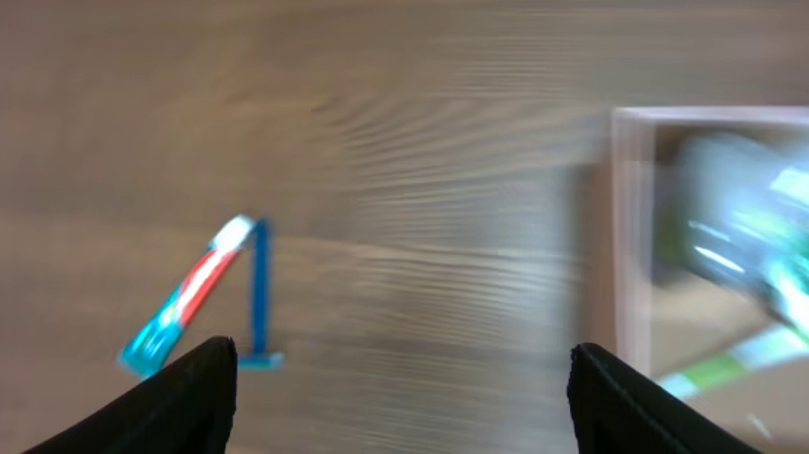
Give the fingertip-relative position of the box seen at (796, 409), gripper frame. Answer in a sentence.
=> The end effector reaches the box with its fingertips after moving 10.1 inches right, 7.6 inches down and 5.7 inches forward.
